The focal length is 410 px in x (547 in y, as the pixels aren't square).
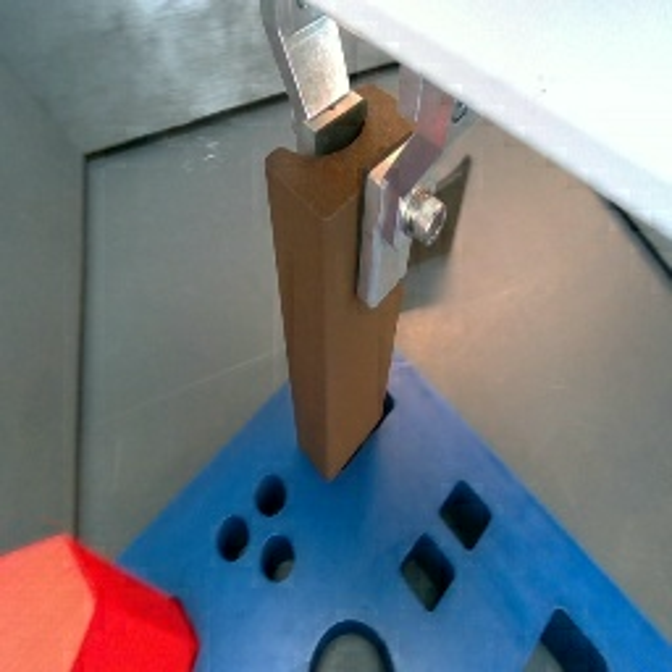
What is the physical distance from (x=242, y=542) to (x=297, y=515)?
4.3 centimetres

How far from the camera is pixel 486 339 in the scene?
33.4 cm

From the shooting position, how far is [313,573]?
21.7 cm

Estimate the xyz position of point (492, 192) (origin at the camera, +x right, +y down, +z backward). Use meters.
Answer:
(0.163, -0.109, -0.406)

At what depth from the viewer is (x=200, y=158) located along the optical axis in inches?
17.43

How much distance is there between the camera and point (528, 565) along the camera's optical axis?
0.215 metres

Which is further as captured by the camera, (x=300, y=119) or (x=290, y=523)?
(x=290, y=523)

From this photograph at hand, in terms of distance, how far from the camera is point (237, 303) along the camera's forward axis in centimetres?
35.8

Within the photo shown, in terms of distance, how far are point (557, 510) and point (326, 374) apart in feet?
0.664

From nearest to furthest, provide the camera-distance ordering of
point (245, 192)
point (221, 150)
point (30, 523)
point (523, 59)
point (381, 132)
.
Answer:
point (523, 59) → point (381, 132) → point (30, 523) → point (245, 192) → point (221, 150)

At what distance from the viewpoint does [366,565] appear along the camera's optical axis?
0.714 ft

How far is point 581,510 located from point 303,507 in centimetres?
19.0

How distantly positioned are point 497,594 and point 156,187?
1.332 feet

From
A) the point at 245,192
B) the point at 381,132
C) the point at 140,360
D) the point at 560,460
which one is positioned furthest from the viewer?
the point at 245,192

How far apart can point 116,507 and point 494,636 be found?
24.5 cm

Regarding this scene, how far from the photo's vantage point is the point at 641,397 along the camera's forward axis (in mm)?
307

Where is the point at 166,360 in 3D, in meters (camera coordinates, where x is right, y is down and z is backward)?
(-0.132, 0.013, -0.335)

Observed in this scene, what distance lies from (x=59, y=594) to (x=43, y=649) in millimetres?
11

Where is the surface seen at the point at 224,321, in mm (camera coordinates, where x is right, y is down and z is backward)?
(-88, -11, -350)

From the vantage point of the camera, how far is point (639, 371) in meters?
0.317

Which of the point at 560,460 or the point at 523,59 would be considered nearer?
the point at 523,59

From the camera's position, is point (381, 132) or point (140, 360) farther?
point (140, 360)

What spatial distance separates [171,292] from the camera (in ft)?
1.200
